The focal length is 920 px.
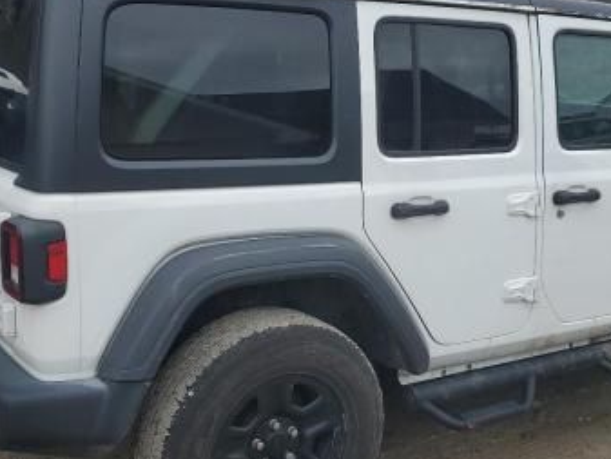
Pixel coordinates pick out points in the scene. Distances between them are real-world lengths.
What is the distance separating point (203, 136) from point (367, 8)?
815 millimetres

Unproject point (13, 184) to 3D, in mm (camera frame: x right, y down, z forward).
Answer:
(-905, -141, 2931)

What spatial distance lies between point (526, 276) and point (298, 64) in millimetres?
1316

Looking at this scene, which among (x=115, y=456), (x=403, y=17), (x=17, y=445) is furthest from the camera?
(x=115, y=456)

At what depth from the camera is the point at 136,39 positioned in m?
2.93

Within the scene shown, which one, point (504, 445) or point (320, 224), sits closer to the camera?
point (320, 224)

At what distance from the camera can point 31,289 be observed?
109 inches

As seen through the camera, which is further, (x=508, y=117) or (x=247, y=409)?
(x=508, y=117)

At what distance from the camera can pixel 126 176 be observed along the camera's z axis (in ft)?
9.40

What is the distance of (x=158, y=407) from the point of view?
117 inches

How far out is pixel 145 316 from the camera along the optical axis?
287cm

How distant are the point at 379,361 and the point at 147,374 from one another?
1.03 meters

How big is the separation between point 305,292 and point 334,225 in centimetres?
29

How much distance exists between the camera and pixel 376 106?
336cm

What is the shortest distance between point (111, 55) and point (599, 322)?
2425 mm

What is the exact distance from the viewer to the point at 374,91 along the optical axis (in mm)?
3354

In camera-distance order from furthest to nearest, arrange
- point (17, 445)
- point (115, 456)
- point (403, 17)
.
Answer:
point (115, 456) → point (403, 17) → point (17, 445)

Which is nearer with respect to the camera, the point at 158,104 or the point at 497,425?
the point at 158,104

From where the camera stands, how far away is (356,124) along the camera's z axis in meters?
3.30

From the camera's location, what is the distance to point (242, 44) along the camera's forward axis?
10.2 ft

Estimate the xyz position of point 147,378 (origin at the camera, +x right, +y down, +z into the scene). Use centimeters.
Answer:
(-49, 46, 289)

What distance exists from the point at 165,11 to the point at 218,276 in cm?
86

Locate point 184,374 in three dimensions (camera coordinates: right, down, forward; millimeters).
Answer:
(-385, 462, 2958)
